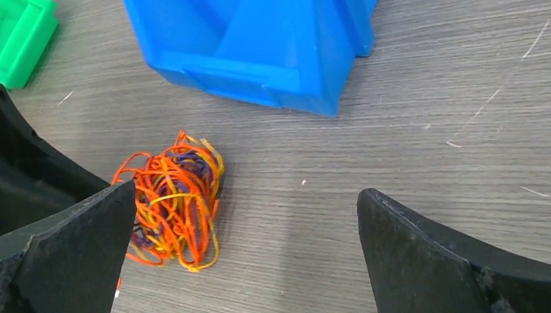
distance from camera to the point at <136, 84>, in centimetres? 37.8 centimetres
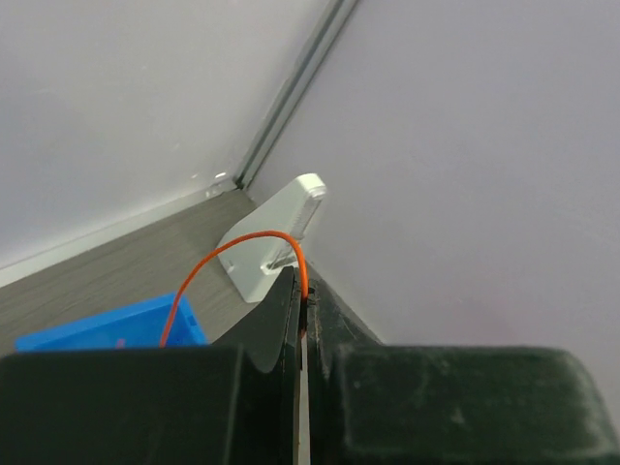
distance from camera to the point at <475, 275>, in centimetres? 62.5 centimetres
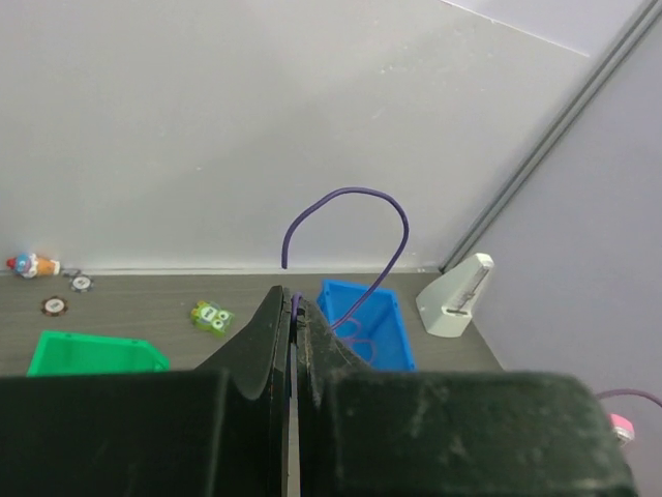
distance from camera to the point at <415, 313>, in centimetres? 103.9 centimetres
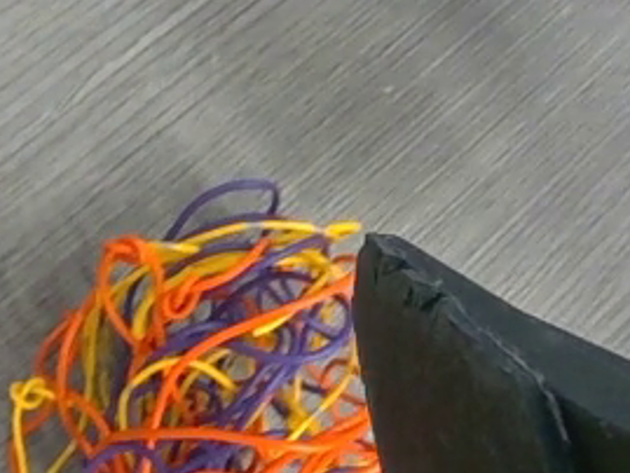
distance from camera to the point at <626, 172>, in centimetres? 33.1 centimetres
